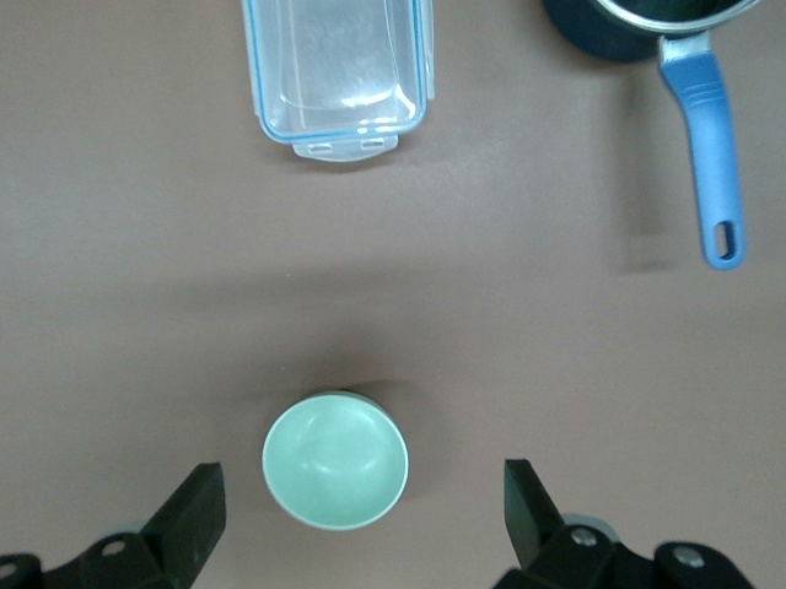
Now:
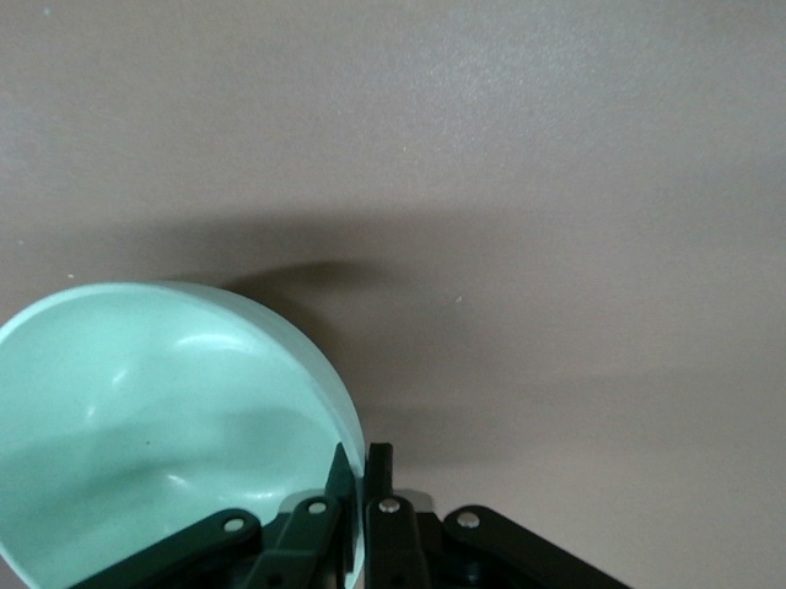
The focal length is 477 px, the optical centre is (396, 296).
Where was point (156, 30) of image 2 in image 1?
[329, 278]
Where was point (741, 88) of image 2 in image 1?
[540, 297]
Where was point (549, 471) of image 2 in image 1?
[482, 447]
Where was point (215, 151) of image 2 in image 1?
[347, 319]
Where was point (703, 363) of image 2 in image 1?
[541, 399]
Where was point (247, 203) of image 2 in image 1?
[359, 338]
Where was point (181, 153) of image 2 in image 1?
[334, 320]
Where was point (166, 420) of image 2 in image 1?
[322, 425]
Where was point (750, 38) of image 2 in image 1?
[541, 281]
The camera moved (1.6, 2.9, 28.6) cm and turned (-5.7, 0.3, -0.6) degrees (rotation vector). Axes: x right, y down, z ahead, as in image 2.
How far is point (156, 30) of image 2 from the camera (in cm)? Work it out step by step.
Match in image 1: (329, 278)
Lens distortion: small
With the camera's turn undone = (329, 278) rotated by (5.7, -0.3, 0.6) degrees = (326, 229)
Disparity in y = 229 - 30 = 199 px
Pixels from centre = 229 - 296 = -67 px
Depth = (focal length * move down - pixels from centre * move ahead) / disparity = (477 * 2.9 - (-67) * 28.6) / 199 = (1383.3 - (-1916.2)) / 199 = 3299.5 / 199 = 16.6 cm
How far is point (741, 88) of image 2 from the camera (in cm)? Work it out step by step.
Match in image 1: (540, 297)
Lens distortion: small
With the camera's turn undone = (540, 297) rotated by (5.7, -0.3, 0.6) degrees = (538, 251)
Disparity in x = 538 - 741 = -203 px
Pixels from centre = 538 - 396 = 142 px
Depth = (focal length * move right - pixels from centre * move ahead) / disparity = (477 * 1.6 - 142 * 28.6) / (-203) = (763.2 - 4061.2) / (-203) = -3298 / (-203) = 16.2 cm
